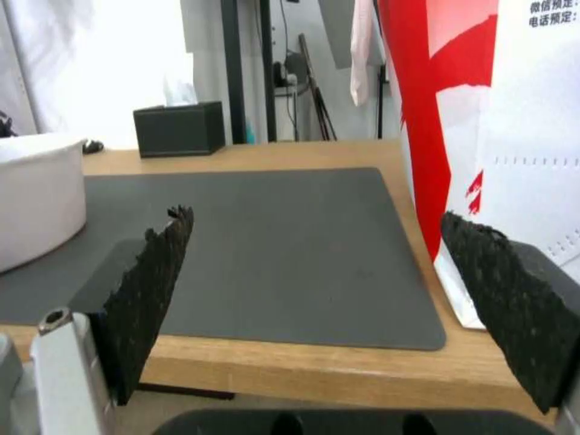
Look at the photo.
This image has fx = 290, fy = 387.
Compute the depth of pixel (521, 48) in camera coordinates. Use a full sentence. The camera is separated from pixel (521, 48) by 17.7 cm.
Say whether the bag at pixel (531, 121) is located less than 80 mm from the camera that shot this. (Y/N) N
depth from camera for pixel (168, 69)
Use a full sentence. In this image, the depth of pixel (168, 69) is roughly 77.9 cm.
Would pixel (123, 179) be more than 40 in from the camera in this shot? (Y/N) N
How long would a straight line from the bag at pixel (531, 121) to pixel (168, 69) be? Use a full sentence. Between the bag at pixel (531, 121) and pixel (168, 69), the distance is 80.3 cm.
